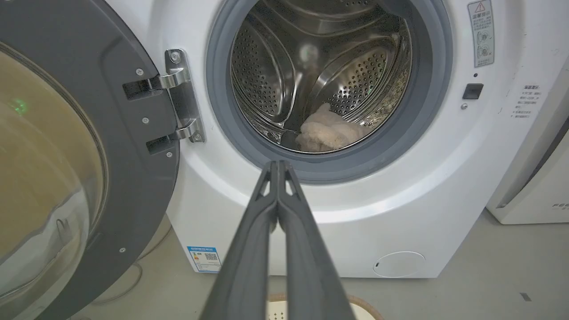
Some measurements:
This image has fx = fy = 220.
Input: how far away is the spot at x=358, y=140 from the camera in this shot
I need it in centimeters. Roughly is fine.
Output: 44 cm.
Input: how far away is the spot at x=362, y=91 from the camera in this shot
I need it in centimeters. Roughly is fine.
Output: 69 cm.
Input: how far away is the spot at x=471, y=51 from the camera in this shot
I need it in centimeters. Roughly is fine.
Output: 27 cm.
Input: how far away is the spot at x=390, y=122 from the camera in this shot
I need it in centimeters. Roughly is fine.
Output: 39 cm.
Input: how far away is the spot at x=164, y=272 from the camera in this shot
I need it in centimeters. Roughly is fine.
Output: 60 cm.
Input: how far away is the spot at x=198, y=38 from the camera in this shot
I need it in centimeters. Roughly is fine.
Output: 29 cm.
